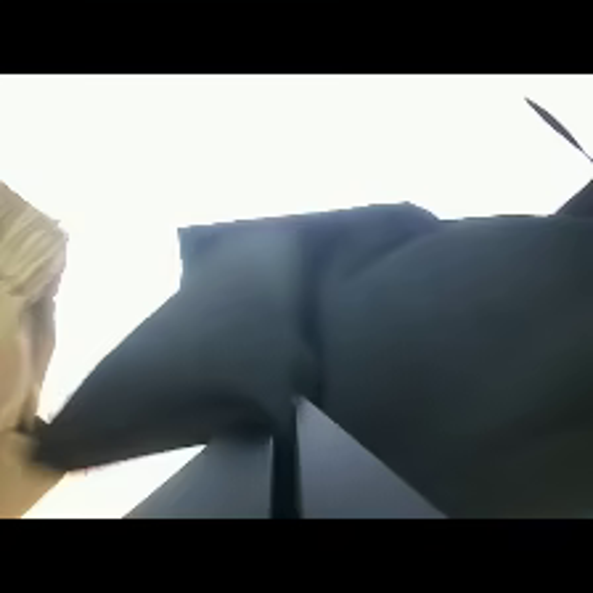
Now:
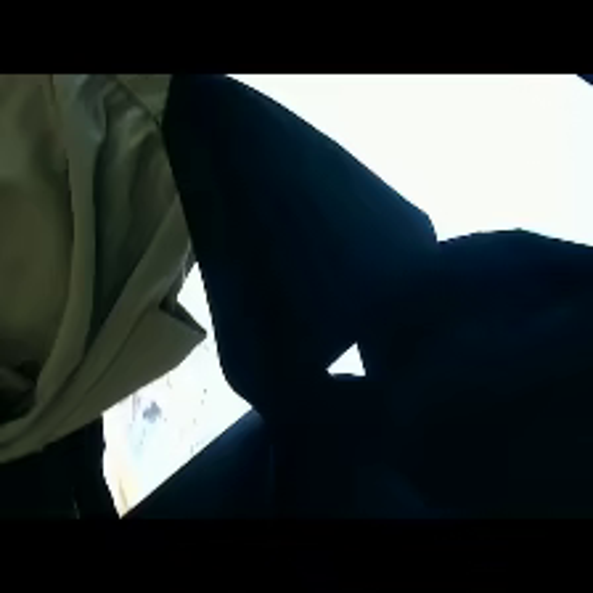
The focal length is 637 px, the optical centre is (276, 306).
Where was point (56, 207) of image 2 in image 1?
out of view
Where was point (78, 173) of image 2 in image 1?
out of view
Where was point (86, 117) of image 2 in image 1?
out of view
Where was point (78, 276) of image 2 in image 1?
out of view
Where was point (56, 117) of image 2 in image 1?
out of view
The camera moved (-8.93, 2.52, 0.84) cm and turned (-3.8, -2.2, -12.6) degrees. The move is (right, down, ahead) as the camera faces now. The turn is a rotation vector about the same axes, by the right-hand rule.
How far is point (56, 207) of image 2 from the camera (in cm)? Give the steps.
Same point in image 1: out of view, so can't triangulate
Depth: about 42.6 cm
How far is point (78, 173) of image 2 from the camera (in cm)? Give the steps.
Same point in image 1: out of view, so can't triangulate
Depth: about 41.4 cm
